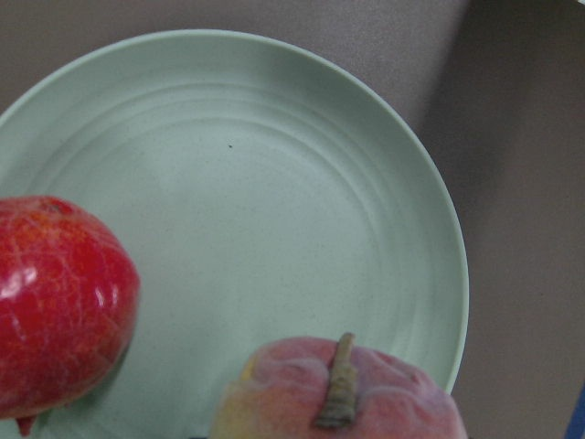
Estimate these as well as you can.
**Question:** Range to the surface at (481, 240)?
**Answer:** Approximately 22.4 centimetres.

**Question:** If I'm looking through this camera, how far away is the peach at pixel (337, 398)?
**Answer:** About 12.5 centimetres from the camera.

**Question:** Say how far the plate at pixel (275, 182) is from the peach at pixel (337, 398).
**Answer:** It comes to 11.2 centimetres.

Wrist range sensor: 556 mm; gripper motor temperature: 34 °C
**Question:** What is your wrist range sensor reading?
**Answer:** 556 mm

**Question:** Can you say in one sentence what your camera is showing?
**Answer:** A pale green plate sits on a grey-brown surface, with a glossy red fruit at the left and a pinkish, peach-like fruit with a stem at the bottom.

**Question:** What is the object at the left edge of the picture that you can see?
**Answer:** A shiny red, round fruit, like a pomegranate

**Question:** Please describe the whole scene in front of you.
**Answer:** I'm looking down at a round, pale green plate with faint ridged rings, resting on a grey-brown surface. A shiny red fruit is partly in view on the left, and a pink and yellowish fruit with a brown stem is cut off by the bottom edge. Most of the plate is empty, and a bit of something blue shows at the lower right edge.

